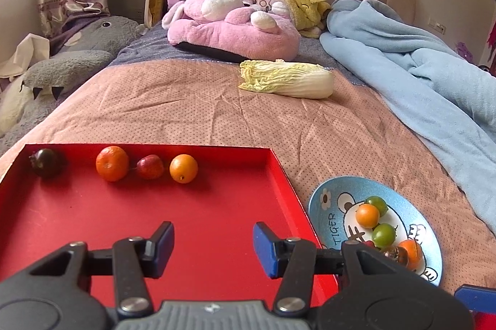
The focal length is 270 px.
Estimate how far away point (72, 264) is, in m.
0.076
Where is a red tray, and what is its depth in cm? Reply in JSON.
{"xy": [240, 187], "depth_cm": 32.9}
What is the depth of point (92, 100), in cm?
44.6
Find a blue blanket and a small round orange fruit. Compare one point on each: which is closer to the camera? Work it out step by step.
Blue blanket: pixel (436, 96), depth ~ 44.4 cm
Small round orange fruit: pixel (112, 163), depth ~ 28.9 cm
Comparison: 28.9 < 44.4
Answer: small round orange fruit
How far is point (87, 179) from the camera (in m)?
0.302
